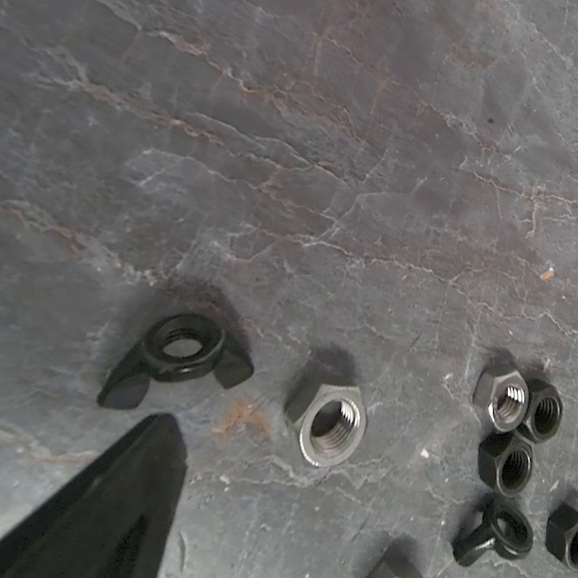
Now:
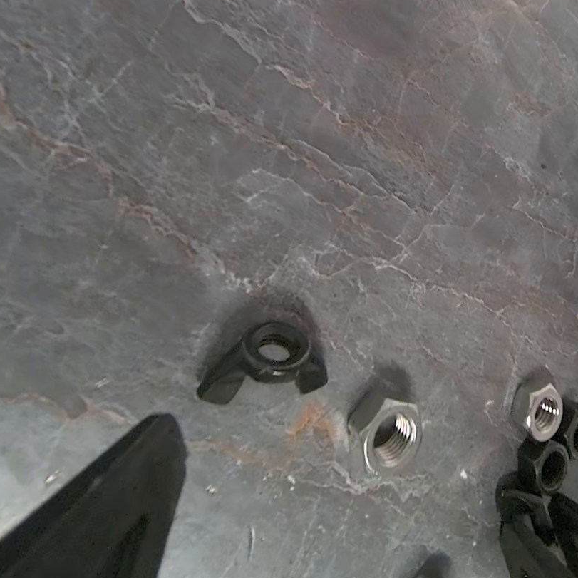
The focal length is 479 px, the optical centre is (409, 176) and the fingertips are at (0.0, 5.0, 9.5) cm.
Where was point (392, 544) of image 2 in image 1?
[349, 534]
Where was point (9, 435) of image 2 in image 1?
out of view
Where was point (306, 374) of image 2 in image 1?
[223, 368]
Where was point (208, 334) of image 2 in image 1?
[108, 335]
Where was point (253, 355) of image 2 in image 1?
[153, 354]
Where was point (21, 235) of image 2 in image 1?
out of view
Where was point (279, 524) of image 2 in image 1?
[214, 528]
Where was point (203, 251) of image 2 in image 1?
[91, 244]
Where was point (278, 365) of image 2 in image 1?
[182, 361]
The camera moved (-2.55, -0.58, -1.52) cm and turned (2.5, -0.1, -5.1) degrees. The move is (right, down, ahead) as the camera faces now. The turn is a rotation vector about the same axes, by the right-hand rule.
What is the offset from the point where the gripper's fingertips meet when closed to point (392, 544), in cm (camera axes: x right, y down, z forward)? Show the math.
In image 1: (349, 534)
Lens distortion: small
With the camera's turn undone = (349, 534) rotated by (-2.5, 0.1, 5.1) degrees = (314, 561)
Disparity in x = 314 − 392 = -78 px
Pixels from centre = 314 − 409 = -95 px
Depth = (focal length × move right − pixels from centre × move ahead) ÷ disparity = (479 × (-2.55) − (-95) × (-1.52)) ÷ (-78) = (-1221.45 − 144.4) ÷ (-78) = -1365.85 ÷ (-78) = 17.5 cm
Right of the camera ≈ -0.7 cm
Down from the camera ≈ 12.7 cm
From the fingertips = (right, down, depth) − fingertips = (-0.7, 12.7, 17.5) − (0.0, 5.0, 9.5) = (-0.7, 7.7, 8.0) cm
Between the fingers? no
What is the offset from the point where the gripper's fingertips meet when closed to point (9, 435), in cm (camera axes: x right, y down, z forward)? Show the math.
In image 1: out of view, so can't triangulate
Estimated depth ≈ 12.1 cm
Right of the camera ≈ -10.2 cm
Down from the camera ≈ 6.1 cm
From the fingertips = (right, down, depth) − fingertips = (-10.2, 6.1, 12.1) − (0.0, 5.0, 9.5) = (-10.2, 1.1, 2.6) cm
Between the fingers? no
